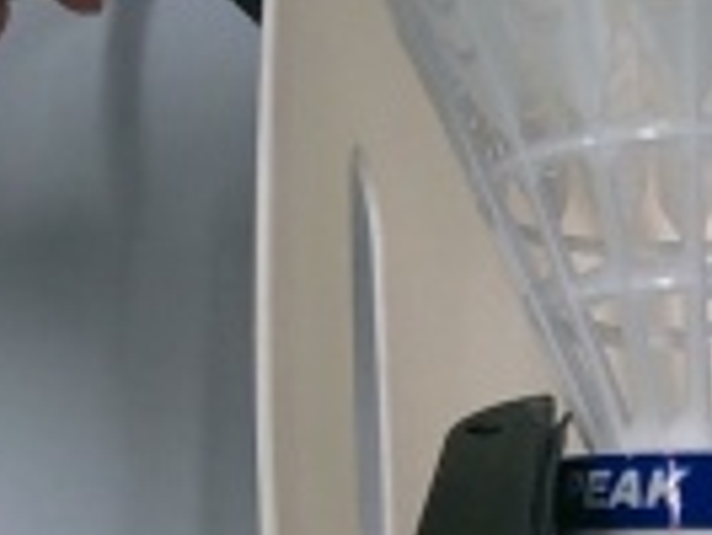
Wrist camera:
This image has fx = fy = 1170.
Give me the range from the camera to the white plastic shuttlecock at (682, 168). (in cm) 9cm
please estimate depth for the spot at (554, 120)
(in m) 0.09m
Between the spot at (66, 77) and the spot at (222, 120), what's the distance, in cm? 6cm
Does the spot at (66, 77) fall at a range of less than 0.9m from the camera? Yes
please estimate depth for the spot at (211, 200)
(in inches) 14in
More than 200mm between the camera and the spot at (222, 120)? Yes
